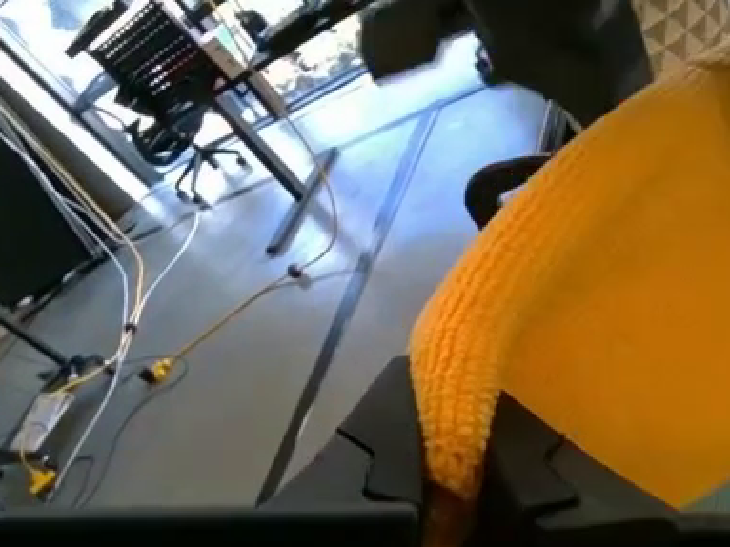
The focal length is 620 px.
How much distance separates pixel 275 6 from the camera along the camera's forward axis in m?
2.29

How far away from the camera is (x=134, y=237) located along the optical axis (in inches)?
184.99

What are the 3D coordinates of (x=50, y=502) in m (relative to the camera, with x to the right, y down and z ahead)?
(-1.363, 0.993, 2.677)

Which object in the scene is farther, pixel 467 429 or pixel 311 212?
pixel 311 212

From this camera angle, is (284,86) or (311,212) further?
(284,86)

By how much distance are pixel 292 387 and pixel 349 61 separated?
2.43 metres

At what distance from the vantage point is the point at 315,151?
12.110 ft

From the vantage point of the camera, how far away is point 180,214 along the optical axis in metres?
4.45

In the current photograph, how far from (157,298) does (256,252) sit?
0.80 metres

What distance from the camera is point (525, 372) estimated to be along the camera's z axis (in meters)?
0.12

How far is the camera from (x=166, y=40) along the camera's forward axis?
2158 mm

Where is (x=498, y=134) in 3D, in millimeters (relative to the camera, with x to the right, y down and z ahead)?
(560, -582, 2578)

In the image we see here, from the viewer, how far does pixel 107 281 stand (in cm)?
440.0

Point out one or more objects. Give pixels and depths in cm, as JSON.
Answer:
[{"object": "orange towel", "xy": [681, 334], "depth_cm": 14.3}]

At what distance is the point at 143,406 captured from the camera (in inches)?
109.31

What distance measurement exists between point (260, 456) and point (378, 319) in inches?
23.95

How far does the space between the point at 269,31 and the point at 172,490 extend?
1.65 meters

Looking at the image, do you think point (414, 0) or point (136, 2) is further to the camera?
point (136, 2)
